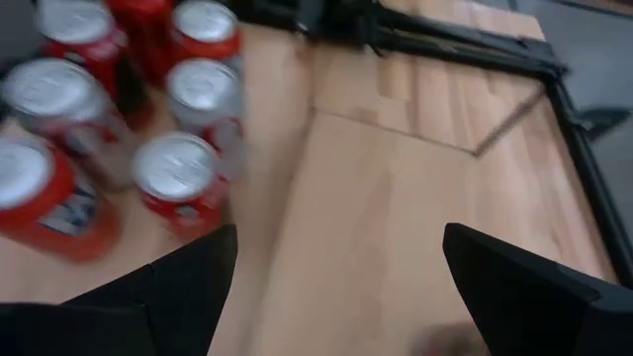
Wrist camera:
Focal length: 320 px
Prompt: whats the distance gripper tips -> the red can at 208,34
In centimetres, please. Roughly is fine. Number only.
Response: 26

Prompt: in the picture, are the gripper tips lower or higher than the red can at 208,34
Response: lower

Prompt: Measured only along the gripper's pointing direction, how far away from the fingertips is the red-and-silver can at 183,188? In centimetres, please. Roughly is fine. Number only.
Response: 11

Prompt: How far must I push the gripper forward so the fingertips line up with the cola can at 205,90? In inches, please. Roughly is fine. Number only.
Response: 7

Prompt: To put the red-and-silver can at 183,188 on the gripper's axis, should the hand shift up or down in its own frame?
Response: down

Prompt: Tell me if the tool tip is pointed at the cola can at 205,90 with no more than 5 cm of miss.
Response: no

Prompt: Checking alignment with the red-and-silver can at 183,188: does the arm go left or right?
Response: left

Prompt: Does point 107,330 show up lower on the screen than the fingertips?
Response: yes

